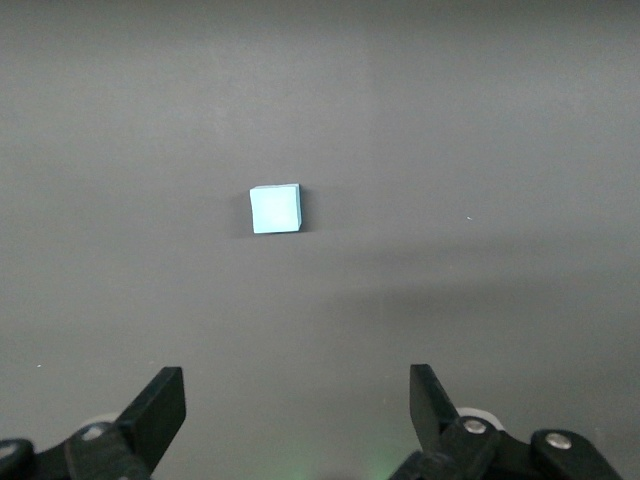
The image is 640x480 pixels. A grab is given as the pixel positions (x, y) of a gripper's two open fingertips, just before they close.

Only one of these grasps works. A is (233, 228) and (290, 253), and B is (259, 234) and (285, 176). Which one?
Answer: B

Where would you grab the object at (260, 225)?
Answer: [[248, 209], [306, 205]]

